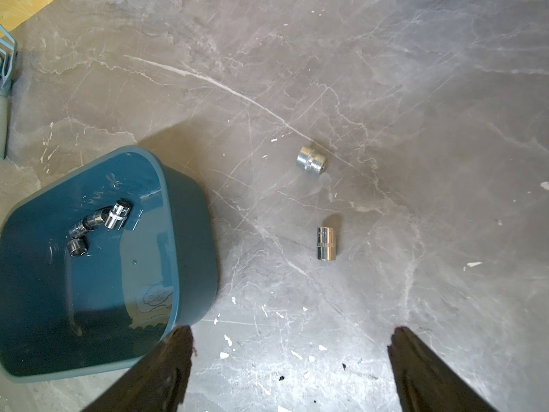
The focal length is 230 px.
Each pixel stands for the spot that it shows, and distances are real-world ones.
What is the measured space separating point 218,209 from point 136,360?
0.434 ft

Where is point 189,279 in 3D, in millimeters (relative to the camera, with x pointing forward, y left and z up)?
(187, 67, -55)

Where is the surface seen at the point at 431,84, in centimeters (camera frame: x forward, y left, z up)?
(18.4, -12.9, 9.2)

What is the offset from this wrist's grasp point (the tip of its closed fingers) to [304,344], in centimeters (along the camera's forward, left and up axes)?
(10.3, -2.2, -6.0)

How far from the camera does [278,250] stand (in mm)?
216

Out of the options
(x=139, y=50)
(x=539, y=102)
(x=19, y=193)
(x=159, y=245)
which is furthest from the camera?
(x=19, y=193)

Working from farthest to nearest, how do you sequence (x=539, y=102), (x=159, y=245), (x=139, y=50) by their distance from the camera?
(x=139, y=50), (x=159, y=245), (x=539, y=102)

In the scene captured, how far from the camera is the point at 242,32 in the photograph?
0.261 meters

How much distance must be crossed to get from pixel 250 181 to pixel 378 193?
11.9cm

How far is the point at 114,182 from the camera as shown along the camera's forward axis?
0.250 meters

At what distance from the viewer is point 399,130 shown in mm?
189

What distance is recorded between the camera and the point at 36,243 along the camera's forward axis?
0.283 meters

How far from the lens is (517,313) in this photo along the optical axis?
0.489 feet

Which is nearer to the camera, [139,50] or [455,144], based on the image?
[455,144]

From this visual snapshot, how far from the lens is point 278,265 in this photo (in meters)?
0.214

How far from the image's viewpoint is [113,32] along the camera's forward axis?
0.348 metres

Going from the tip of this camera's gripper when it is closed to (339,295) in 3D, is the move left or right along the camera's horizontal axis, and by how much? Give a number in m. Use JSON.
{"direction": "right", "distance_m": 0.051}

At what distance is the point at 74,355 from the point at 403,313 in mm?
318

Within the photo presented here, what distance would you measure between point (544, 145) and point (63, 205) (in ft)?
1.448

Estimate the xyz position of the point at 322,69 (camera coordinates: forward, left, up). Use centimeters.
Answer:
(22.0, -4.7, 12.1)

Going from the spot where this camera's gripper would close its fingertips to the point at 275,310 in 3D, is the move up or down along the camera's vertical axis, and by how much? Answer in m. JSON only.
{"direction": "down", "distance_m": 0.037}

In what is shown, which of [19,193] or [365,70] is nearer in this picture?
[365,70]

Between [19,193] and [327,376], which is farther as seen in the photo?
[19,193]

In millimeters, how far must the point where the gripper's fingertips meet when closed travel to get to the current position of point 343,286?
111

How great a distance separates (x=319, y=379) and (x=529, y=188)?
206mm

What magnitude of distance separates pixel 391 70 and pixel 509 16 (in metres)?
0.087

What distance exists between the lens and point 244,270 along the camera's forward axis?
226 mm
